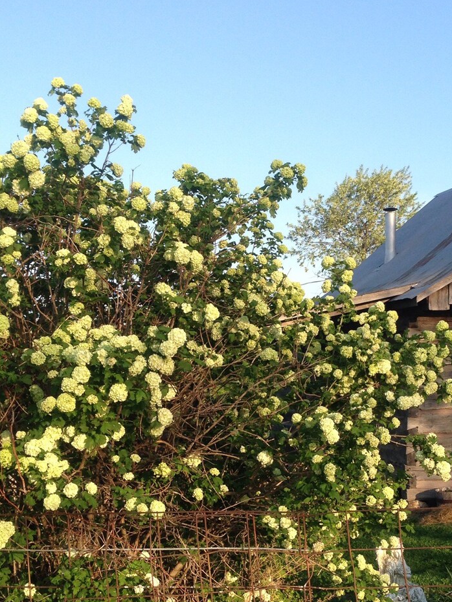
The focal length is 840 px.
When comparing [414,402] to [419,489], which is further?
[419,489]

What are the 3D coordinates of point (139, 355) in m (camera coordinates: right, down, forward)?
(-0.41, 0.26, 4.00)

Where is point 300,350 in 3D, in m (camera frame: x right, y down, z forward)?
(0.51, 0.34, 5.77)

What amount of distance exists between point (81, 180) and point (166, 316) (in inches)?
36.8

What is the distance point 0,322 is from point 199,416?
1218 mm

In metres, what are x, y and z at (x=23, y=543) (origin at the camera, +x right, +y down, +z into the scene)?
(-0.98, 1.17, 4.05)

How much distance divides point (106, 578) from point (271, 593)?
106cm

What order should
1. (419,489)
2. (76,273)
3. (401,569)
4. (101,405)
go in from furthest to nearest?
1. (419,489)
2. (401,569)
3. (76,273)
4. (101,405)

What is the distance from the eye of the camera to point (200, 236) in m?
5.50

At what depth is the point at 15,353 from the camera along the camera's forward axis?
4442 millimetres

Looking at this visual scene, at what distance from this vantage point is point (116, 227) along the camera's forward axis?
466 cm

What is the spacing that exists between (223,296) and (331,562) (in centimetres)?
182

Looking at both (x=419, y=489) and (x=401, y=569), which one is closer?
(x=401, y=569)

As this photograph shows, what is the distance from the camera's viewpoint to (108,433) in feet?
12.9

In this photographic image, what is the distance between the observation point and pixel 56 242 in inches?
197

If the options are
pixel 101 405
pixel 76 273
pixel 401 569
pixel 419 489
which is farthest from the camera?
pixel 419 489

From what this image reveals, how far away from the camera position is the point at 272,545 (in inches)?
192

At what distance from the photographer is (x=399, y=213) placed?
46.4 meters

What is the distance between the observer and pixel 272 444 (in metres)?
5.01

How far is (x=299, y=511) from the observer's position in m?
4.56

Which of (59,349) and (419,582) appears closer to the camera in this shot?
(59,349)

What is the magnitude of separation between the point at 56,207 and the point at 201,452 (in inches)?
65.4

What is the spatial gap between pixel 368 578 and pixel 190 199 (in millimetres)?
2580
